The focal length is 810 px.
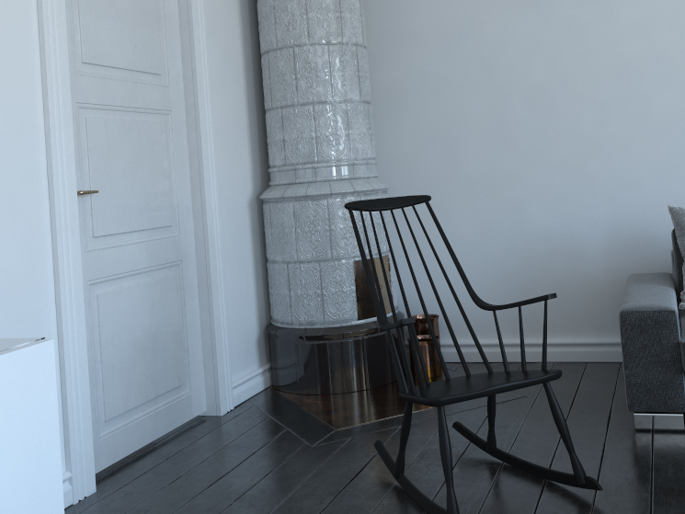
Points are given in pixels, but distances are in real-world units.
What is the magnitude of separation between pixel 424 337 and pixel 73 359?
204 centimetres

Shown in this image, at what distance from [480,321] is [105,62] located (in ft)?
8.17

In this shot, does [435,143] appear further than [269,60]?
Yes

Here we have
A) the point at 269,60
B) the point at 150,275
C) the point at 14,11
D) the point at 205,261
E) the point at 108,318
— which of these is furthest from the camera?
the point at 269,60

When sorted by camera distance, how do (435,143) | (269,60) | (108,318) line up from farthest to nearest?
(435,143) > (269,60) > (108,318)

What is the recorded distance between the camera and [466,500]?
2.82 metres

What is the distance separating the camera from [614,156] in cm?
428

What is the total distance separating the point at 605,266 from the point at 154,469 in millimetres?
2489

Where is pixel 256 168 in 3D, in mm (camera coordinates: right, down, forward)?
(-482, -497, 4561)

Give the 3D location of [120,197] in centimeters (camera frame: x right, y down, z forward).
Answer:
(-95, -26, 352)

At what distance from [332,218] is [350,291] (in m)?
0.39

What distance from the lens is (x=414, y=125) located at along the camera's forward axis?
467 centimetres

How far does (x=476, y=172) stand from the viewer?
4568 millimetres

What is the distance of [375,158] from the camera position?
478 centimetres

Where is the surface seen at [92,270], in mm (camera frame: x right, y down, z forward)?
(-1006, 49, 3350)

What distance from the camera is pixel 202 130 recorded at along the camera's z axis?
3.98 meters

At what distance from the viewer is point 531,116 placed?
14.5 feet

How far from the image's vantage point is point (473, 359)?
15.4 ft

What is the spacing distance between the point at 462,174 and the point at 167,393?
1979mm

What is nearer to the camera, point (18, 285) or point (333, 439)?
point (18, 285)

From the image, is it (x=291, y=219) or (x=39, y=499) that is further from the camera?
(x=291, y=219)

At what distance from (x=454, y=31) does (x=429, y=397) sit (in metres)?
2.58

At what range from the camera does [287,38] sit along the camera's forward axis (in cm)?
422
